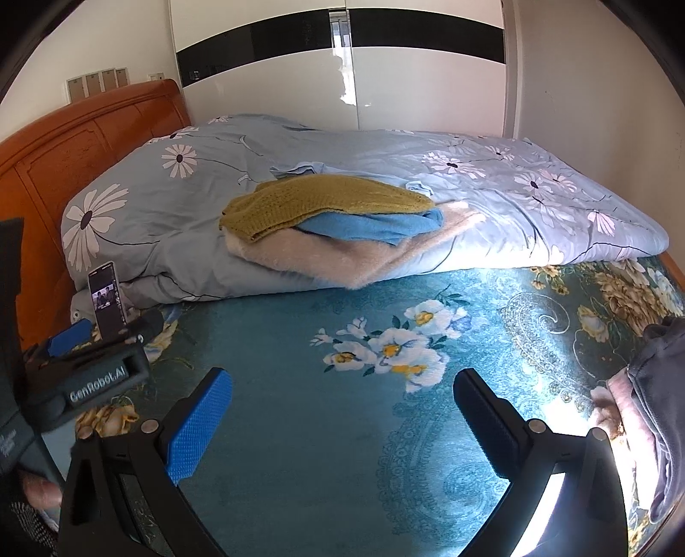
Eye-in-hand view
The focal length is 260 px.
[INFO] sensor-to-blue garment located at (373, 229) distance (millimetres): 377
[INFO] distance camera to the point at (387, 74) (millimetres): 984
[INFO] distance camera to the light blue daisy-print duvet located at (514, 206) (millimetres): 475
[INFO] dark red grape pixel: No dark red grape in view
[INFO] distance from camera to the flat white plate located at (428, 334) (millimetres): Not in the image
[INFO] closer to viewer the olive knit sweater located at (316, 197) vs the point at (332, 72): olive knit sweater located at (316, 197)
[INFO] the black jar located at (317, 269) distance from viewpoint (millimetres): No black jar in this image
